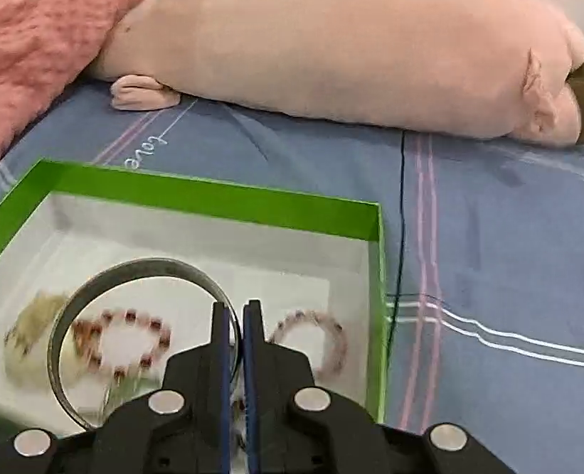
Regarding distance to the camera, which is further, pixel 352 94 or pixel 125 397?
pixel 352 94

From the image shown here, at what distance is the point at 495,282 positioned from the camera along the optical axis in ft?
1.167

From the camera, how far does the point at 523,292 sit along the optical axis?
34.9cm

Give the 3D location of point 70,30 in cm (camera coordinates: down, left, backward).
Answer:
(-26.0, 27.6, -45.8)

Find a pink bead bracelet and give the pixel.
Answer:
[310, 338]

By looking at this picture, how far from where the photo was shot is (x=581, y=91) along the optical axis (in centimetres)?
50.3

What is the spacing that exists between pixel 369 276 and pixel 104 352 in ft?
0.619

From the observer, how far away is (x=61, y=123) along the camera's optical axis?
1.571ft

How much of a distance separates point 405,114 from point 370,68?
71mm

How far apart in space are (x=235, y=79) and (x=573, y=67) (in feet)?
1.608

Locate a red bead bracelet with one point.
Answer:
[121, 342]

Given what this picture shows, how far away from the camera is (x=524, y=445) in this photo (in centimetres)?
24.7

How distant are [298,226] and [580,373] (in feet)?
0.866

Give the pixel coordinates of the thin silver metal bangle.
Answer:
[132,271]

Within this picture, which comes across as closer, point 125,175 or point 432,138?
point 125,175

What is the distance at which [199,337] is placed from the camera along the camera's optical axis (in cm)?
29.6

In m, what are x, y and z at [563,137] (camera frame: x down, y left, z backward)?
(-0.131, -0.391, -0.527)

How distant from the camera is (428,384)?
28.1cm

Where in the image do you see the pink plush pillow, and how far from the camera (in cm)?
[338,47], 44.7 cm

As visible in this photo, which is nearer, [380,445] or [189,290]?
[380,445]

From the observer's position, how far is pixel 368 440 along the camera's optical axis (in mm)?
71
